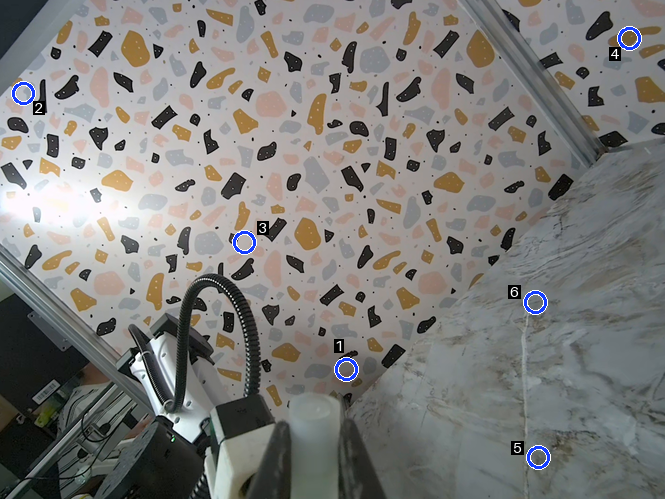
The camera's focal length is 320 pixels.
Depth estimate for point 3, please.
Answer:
68.5 centimetres.
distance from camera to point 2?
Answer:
62.1 centimetres.
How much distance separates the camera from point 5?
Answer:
33.6 centimetres.
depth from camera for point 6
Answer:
49.9 centimetres.
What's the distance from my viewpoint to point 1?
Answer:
72.4 centimetres.
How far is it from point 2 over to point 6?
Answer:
101.9 centimetres.
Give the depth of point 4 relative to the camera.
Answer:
52.2 centimetres.
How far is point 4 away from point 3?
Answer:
72.9 centimetres.
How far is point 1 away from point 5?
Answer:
43.2 centimetres.
